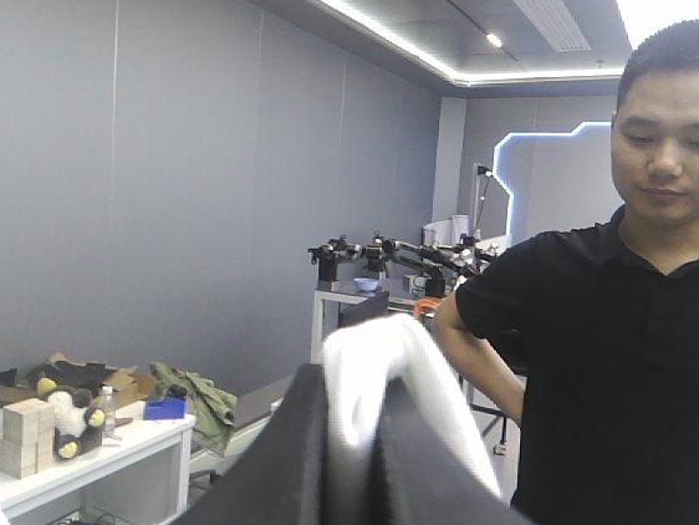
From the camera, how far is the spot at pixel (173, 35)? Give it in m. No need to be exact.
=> 3.2
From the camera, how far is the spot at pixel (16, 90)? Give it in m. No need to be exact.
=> 2.5
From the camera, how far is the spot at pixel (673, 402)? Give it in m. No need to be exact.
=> 0.8
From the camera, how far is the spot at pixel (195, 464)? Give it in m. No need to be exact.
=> 3.4
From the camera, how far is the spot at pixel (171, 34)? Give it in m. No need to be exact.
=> 3.1
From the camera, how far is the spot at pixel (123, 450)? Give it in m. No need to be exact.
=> 2.3
